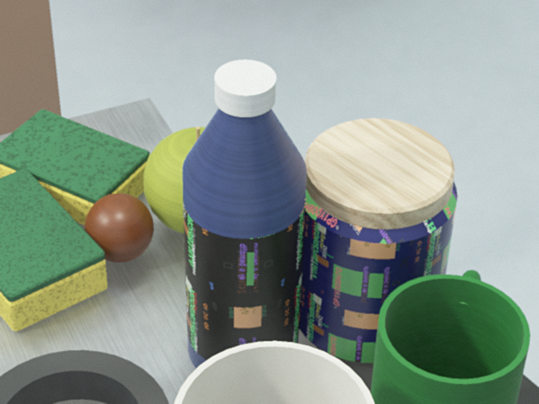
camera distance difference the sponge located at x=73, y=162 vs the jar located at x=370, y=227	15.8 cm
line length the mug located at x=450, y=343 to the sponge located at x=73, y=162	28.7 cm
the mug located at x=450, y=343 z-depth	68.6 cm
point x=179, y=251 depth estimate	81.6 cm
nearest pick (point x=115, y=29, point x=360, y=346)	Point x=360, y=346
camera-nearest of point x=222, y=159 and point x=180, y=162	Point x=222, y=159
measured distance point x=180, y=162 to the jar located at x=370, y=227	15.8 cm
